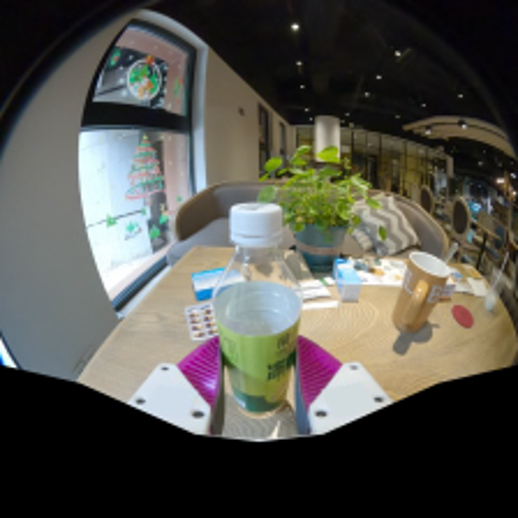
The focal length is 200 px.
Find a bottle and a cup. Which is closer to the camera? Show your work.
Bottle: at (257, 299), depth ≈ 9.7 cm
Cup: at (424, 278), depth ≈ 22.7 cm
Depths: 9.7 < 22.7
Closer: bottle
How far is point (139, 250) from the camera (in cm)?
109.1
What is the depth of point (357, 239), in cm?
121.5
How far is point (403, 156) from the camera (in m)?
4.351
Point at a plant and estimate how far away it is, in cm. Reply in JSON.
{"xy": [311, 197], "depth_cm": 40.8}
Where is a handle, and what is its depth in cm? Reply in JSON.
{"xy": [419, 294], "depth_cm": 21.1}
